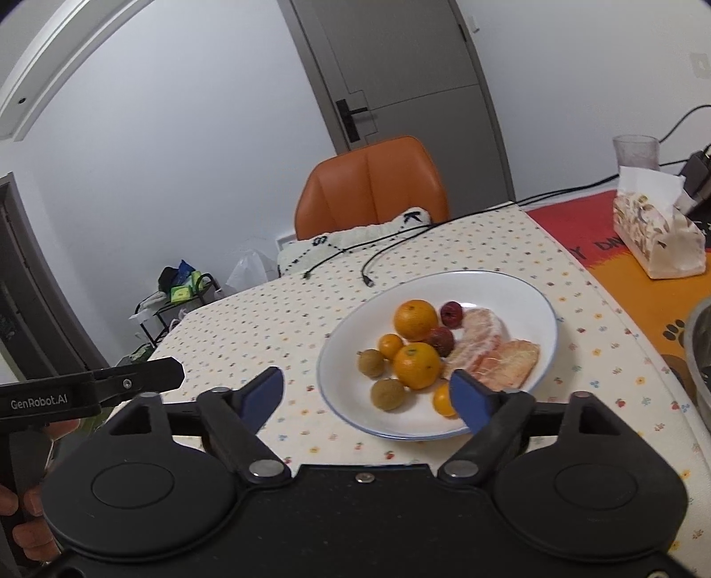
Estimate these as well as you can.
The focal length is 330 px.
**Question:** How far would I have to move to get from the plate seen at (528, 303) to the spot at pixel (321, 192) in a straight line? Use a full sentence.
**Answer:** A straight line from the plate seen at (528, 303) to the spot at pixel (321, 192) would be 0.830m long.

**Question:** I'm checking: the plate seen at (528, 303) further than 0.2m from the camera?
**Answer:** yes

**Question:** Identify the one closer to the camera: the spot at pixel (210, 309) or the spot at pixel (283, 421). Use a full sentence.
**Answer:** Of the spot at pixel (283, 421) and the spot at pixel (210, 309), the one nearer the lens is the spot at pixel (283, 421).

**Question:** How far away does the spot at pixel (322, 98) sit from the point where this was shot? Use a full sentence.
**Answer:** The distance from the camera to the spot at pixel (322, 98) is 1.499m.

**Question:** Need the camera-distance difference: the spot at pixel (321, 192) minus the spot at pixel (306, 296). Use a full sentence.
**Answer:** How much farther the spot at pixel (321, 192) is than the spot at pixel (306, 296) from the camera: 0.459m.

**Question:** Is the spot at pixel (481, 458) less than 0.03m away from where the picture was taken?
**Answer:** no

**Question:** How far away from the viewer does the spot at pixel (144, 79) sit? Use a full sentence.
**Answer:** The spot at pixel (144, 79) has a depth from the camera of 1.362m.

